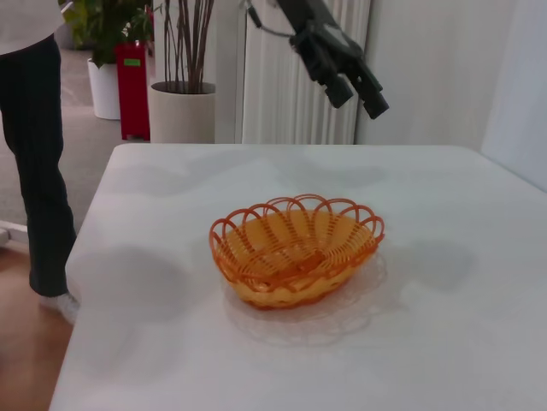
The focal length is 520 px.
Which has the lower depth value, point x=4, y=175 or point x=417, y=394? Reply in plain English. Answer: Pretty sure it's point x=417, y=394.
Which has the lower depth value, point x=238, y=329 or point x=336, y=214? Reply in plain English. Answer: It looks like point x=238, y=329 is nearer.
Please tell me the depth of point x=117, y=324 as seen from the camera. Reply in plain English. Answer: I'd estimate 0.399 meters.
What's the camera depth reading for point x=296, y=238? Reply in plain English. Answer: Point x=296, y=238 sits about 0.513 meters away.
